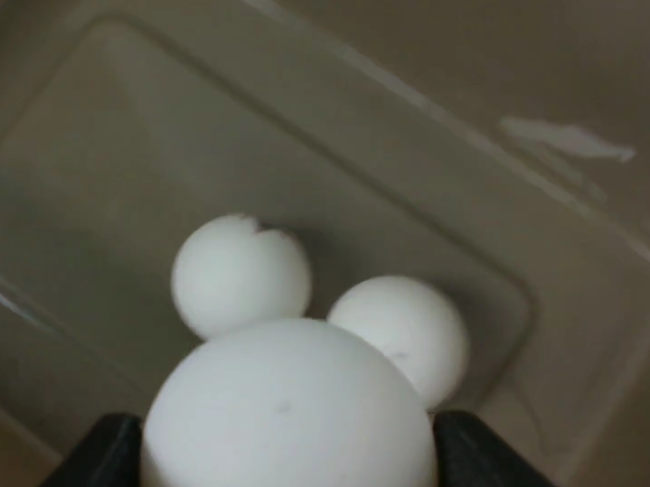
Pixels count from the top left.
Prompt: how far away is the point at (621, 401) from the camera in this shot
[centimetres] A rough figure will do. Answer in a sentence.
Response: The distance between the lens and the point at (621, 401) is 25 centimetres.

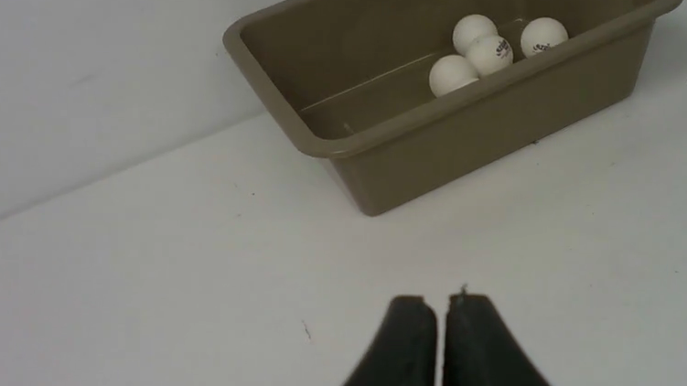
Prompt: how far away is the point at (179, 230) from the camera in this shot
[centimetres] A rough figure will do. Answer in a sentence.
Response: The distance between the lens and the point at (179, 230) is 63 centimetres.

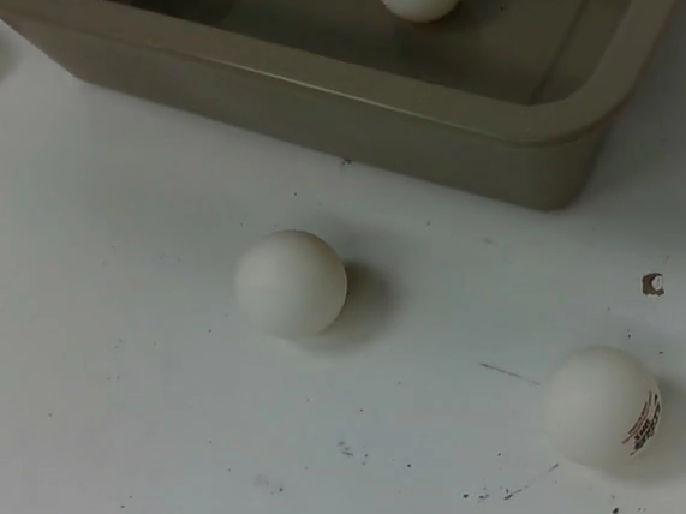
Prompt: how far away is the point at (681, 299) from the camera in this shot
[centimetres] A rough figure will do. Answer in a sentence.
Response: The distance between the lens and the point at (681, 299) is 38 centimetres.

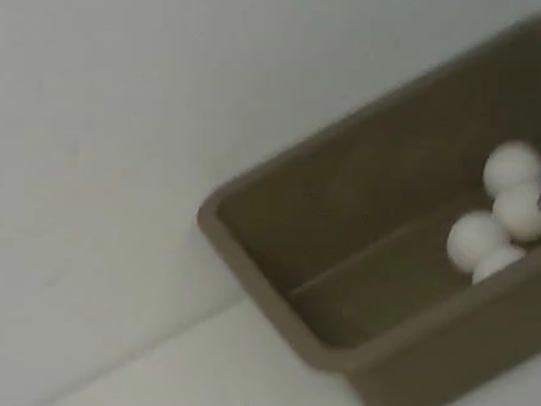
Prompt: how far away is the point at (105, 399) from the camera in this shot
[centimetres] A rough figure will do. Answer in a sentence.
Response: The distance between the lens and the point at (105, 399) is 78 centimetres.

